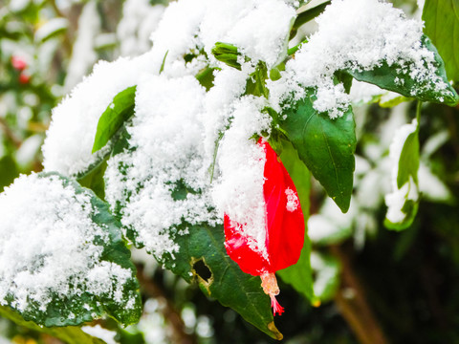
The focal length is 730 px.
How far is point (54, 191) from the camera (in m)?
0.25
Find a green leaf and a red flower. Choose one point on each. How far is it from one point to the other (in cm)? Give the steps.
Green leaf: at (303, 188), depth ≈ 28.4 cm
Red flower: at (273, 226), depth ≈ 22.3 cm
Offset in the image plane ≈ 1.8 cm
Depth offset = 28.4 - 22.3 = 6.1 cm
Total distance = √(offset in the image plane² + depth offset²) = √(1.8² + 6.1²) = 6.4 cm
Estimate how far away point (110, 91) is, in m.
0.27
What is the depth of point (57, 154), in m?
0.27
